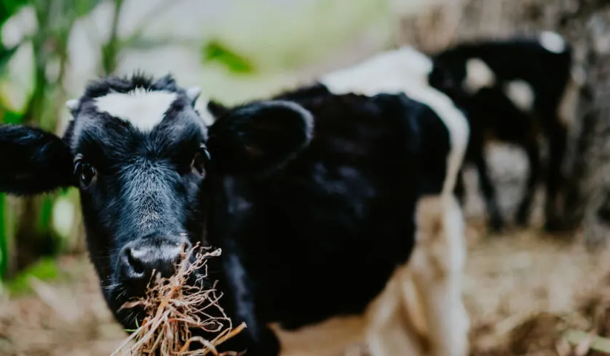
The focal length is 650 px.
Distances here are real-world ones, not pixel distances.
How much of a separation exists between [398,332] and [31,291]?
7.83 feet

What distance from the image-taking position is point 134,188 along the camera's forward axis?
1.83 meters

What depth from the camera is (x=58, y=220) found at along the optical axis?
540 centimetres

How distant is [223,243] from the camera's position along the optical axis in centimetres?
223

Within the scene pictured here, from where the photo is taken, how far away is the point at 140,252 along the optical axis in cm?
165

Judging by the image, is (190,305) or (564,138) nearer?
(190,305)

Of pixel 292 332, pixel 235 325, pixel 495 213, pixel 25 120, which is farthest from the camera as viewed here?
pixel 495 213

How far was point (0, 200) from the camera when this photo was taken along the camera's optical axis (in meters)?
3.43

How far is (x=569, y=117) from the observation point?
4.60 m

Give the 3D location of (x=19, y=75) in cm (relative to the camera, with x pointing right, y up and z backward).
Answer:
(-227, 82, -521)

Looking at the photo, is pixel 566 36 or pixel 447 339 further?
pixel 566 36

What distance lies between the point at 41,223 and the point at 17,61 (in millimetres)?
1342

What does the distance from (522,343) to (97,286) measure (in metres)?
2.71

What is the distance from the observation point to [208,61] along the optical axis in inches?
179

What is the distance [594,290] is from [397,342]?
3.98 feet

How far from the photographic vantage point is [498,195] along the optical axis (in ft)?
18.3

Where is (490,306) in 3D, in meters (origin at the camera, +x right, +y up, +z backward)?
(1.14, -0.79, -3.98)

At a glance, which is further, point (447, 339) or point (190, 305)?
point (447, 339)

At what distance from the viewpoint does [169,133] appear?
6.41 ft

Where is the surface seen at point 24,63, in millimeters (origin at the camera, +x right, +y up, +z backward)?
(-2260, 924, -5281)

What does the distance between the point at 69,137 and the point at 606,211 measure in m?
3.37

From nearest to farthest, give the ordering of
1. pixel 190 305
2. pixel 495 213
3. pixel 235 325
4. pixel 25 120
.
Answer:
1. pixel 190 305
2. pixel 235 325
3. pixel 25 120
4. pixel 495 213

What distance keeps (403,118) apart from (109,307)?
1.53m
